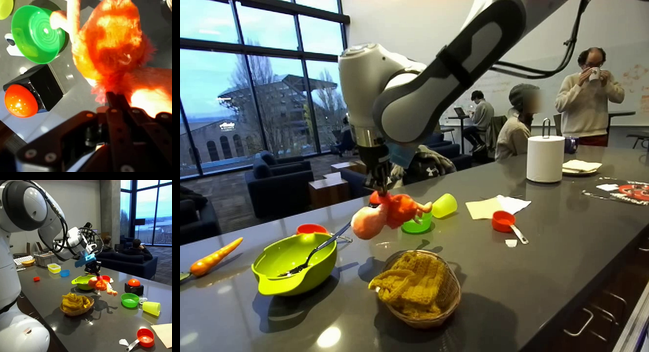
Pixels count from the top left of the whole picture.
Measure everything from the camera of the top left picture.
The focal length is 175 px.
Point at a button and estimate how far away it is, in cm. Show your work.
Position in the image: (24, 99)
Endpoints: (9, 86), (30, 116)
Size in the image = sqrt((30 - 9)^2 + (116 - 86)^2) = 37 px
Real size: about 8.4 cm
Distance = focal length * real size / size in the image = 175 * 8.4 / 37 = 39.7 cm
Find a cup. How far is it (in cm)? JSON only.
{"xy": [30, 26], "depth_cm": 40.1}
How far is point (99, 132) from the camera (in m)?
0.122
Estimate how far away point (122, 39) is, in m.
0.163
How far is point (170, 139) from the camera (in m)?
0.091
